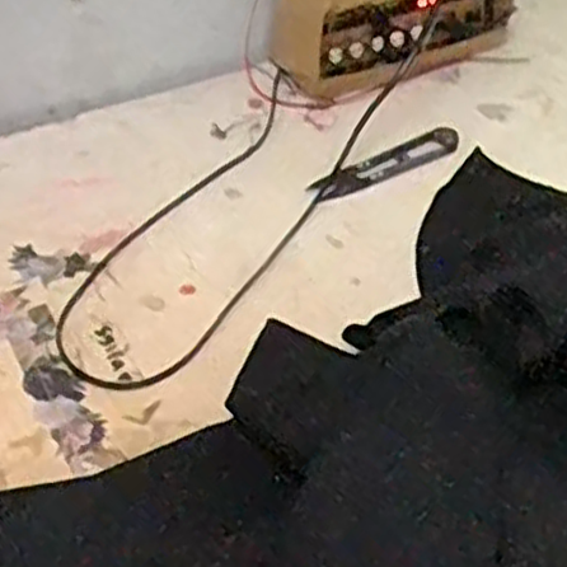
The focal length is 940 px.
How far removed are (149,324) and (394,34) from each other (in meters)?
0.321

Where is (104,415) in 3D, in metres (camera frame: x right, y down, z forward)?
(-0.094, 0.069, 0.489)

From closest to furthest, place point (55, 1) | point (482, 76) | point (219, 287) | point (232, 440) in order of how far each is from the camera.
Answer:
point (232, 440) → point (219, 287) → point (55, 1) → point (482, 76)

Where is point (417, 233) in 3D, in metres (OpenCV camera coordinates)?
(0.083, -0.031, 0.590)

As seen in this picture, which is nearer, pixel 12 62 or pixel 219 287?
pixel 219 287

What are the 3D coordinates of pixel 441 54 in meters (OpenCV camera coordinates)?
(0.123, -0.179, 0.734)

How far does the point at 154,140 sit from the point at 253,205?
103 mm

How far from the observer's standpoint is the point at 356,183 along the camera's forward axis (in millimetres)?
623

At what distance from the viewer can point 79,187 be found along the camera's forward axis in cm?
62.6

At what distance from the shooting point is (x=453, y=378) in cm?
45.9

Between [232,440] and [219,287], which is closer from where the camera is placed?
[232,440]

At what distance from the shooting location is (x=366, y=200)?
0.612 meters

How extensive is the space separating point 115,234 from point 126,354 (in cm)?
10.0

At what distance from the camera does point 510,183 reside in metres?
0.611

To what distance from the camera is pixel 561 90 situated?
0.706m

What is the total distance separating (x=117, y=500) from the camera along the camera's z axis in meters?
0.423

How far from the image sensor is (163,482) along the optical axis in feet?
1.392

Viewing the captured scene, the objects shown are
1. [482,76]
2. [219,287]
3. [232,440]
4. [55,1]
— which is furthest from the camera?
[482,76]

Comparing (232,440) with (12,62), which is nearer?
(232,440)

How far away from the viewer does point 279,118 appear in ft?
2.227

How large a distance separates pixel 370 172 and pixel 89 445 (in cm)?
27.2

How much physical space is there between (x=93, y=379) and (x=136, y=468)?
0.091 m

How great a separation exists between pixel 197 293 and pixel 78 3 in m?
0.240
